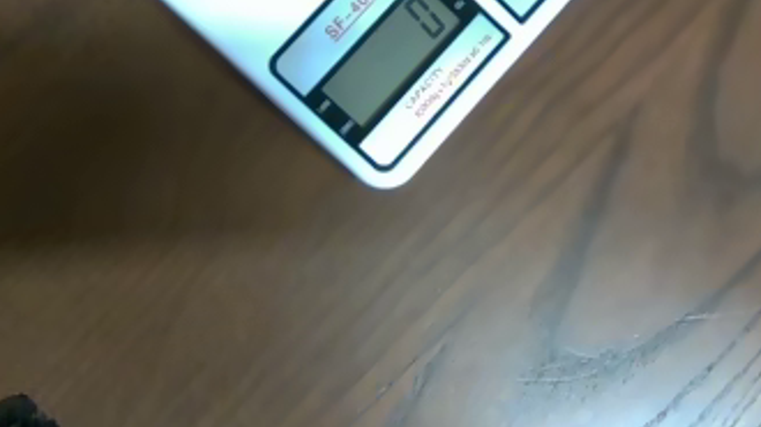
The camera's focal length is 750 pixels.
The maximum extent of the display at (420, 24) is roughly 5.1 cm.
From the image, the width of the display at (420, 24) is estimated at 2.0 cm.
